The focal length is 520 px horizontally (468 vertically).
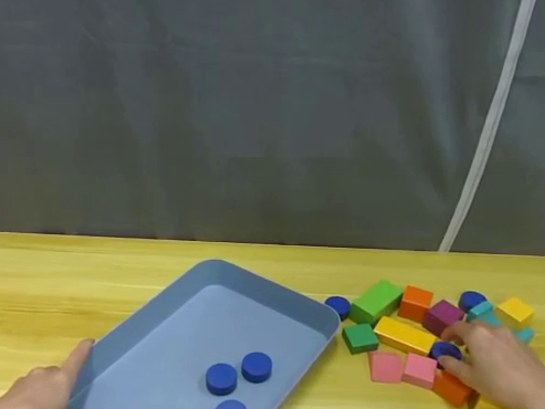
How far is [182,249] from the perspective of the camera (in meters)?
0.679

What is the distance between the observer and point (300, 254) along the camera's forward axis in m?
0.671

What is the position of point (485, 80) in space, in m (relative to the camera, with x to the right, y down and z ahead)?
(0.221, -0.143, 0.547)

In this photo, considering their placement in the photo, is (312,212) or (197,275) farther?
(312,212)

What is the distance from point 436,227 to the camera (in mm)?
663

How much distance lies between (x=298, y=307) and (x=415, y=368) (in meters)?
0.137

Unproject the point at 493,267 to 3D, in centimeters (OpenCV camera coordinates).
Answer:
(27.7, 8.9, 65.5)

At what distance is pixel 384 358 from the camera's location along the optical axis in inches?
20.69

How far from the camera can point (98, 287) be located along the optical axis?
607 mm

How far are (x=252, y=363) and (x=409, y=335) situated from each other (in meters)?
0.170

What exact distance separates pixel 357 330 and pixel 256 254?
0.179 meters

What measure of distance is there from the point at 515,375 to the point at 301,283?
0.835 feet

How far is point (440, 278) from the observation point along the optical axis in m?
0.627

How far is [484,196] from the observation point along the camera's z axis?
0.630 metres

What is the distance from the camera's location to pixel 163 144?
60.6 centimetres

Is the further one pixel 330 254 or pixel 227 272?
pixel 330 254

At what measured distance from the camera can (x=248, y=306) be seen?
1.837 feet

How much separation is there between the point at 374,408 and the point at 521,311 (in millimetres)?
208

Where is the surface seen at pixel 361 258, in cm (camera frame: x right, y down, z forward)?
(11.4, 7.8, 66.2)

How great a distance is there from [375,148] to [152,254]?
0.318 meters
